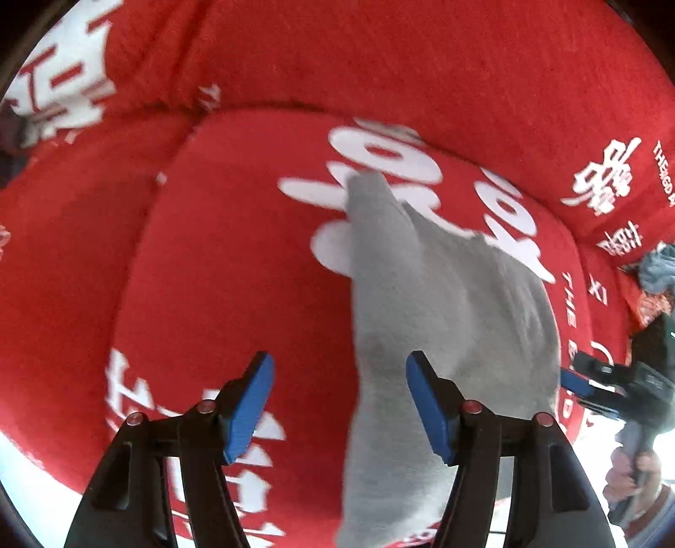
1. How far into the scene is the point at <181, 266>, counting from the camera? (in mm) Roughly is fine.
192
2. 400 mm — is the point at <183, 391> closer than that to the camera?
Yes
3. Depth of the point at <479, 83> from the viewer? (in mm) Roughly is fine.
164
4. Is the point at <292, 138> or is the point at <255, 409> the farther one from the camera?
point at <292, 138>
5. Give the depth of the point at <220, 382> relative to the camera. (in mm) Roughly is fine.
171
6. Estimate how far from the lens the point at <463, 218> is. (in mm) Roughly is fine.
278
